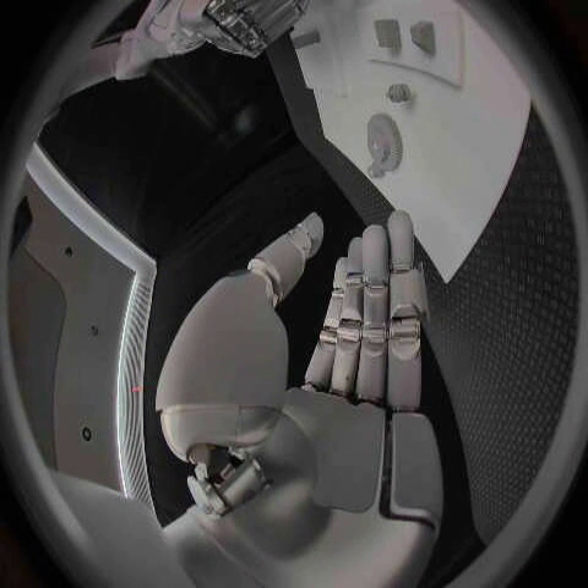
| more distant: the spot at pixel 196,206 or the spot at pixel 163,347 | the spot at pixel 196,206 |
| the spot at pixel 398,124 range from camera | 12.5 cm |
| farther one between the spot at pixel 355,118 and the spot at pixel 186,213 | the spot at pixel 186,213 |
| farther from lens, the spot at pixel 163,265 or the spot at pixel 168,337 | the spot at pixel 163,265 |
| line length the spot at pixel 186,213 to the spot at pixel 355,118 | 176.3 cm |
| true distance the spot at pixel 163,265 to the spot at pixel 196,206 | 66.1 cm |
